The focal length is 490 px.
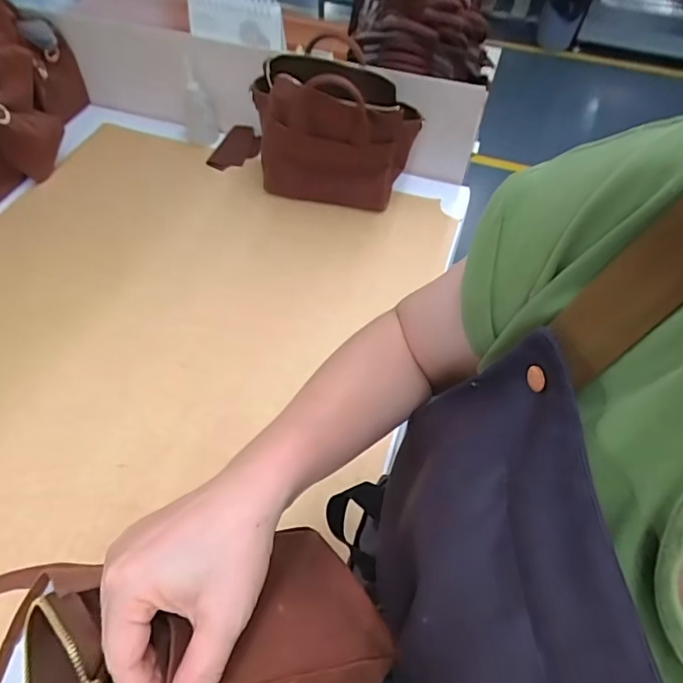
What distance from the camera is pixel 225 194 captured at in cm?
91.4

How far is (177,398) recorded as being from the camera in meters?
0.67

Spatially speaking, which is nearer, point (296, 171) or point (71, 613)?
point (71, 613)

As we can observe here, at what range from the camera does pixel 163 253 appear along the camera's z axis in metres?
0.85

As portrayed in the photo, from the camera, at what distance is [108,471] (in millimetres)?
612

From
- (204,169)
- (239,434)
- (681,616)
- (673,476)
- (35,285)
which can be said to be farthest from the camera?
(204,169)

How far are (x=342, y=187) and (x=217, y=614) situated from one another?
2.408 ft

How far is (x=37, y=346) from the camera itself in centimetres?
70.8

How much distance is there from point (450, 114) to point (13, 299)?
0.77 meters

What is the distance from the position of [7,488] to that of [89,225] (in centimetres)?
47.1

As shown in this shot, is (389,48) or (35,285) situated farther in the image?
(389,48)

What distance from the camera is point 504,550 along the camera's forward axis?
213 millimetres

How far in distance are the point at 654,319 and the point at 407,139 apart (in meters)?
0.70

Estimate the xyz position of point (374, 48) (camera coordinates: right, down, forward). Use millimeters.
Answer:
(64, -579, 979)

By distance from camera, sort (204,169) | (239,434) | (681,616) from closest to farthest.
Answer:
(681,616), (239,434), (204,169)

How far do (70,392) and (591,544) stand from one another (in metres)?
0.66

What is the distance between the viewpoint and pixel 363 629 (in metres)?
0.35

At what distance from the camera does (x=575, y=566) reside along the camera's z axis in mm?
182

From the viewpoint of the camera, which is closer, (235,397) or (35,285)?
(235,397)

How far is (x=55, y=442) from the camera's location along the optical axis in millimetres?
620

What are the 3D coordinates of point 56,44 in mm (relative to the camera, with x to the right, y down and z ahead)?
(-519, -541, 899)

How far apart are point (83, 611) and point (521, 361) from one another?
0.899 feet

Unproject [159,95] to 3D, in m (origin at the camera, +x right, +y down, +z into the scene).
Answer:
(-0.389, -0.524, 1.055)
